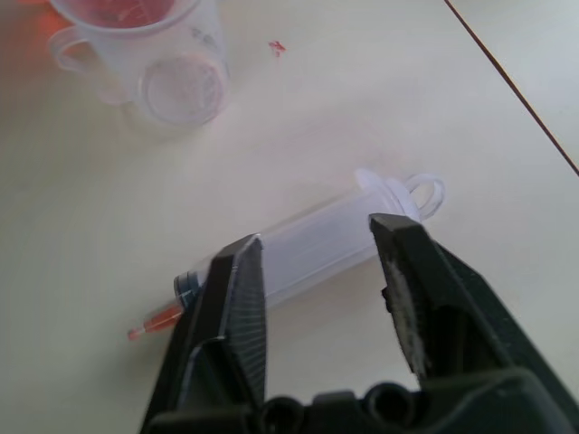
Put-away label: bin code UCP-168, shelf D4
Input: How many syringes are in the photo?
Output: There is one syringe.
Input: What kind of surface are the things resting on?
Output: A plain, pale tabletop
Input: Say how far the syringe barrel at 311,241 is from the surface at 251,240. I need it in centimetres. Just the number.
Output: 8.7
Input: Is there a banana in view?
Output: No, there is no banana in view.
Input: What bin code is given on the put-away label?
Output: UCP-168
